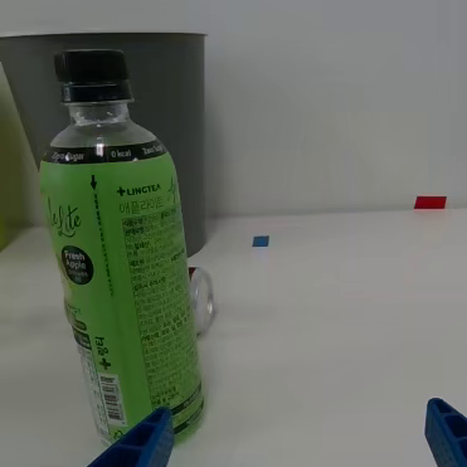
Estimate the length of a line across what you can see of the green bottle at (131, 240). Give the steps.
Physical size ≈ 6.1 cm
Edges: (55, 256), (184, 229)
Apparent size = √((184 - 55)² + (256 - 229)²) = 132 px
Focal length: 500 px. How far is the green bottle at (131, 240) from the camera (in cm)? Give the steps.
Distance = focal length × physical size / apparent size = 500 × 6.1 / 132 = 23.1 cm
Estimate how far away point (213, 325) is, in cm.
41.0
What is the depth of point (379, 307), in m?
0.434
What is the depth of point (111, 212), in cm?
21.6
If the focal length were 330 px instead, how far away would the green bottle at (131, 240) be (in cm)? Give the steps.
Distance = focal length × physical size / apparent size = 330 × 6.1 / 132 = 15.2 cm
